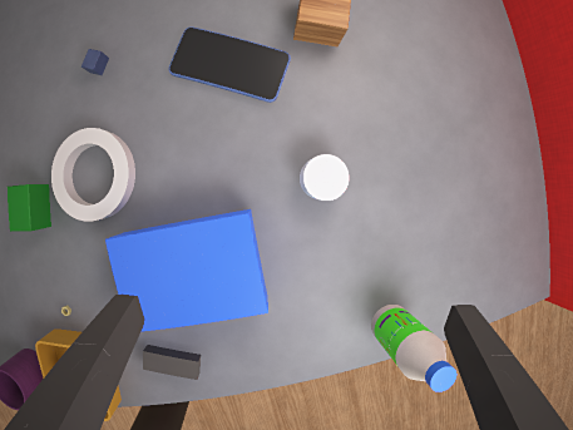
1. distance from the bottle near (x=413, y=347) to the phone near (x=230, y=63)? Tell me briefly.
The distance is about 38.9 cm.
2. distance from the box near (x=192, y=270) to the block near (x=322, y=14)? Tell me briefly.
The distance is about 31.9 cm.
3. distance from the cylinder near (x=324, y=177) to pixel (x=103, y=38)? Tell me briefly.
The distance is about 35.4 cm.
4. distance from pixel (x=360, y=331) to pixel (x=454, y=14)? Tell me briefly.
The distance is about 48.4 cm.
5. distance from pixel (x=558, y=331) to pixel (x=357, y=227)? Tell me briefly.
The distance is about 182.0 cm.
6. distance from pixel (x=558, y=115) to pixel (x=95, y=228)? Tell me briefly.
The distance is about 66.8 cm.
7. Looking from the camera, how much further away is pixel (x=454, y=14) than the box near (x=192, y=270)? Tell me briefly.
Roughly 5.7 cm.
